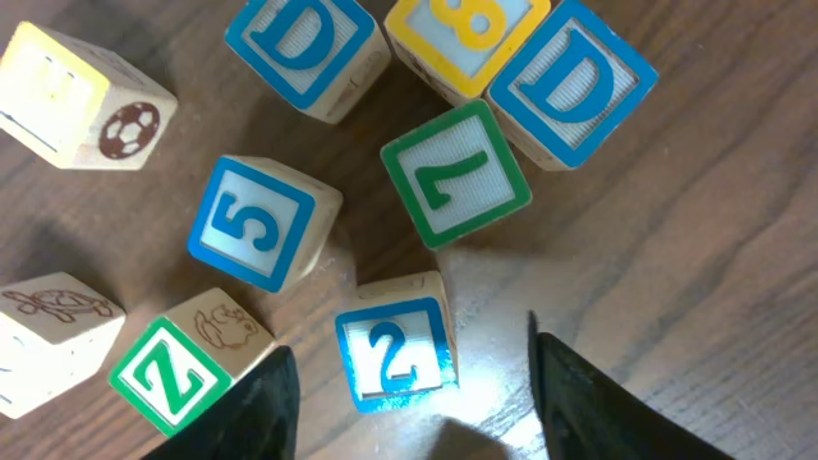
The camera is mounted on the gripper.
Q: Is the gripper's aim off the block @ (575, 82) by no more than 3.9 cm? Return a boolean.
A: False
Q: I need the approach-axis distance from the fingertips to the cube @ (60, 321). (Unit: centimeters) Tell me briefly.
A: Estimated 3.7 cm.
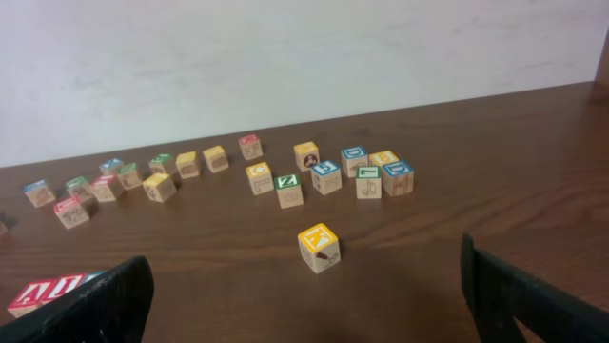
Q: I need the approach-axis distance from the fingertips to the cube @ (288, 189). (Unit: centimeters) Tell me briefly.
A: Estimated 26.6 cm.
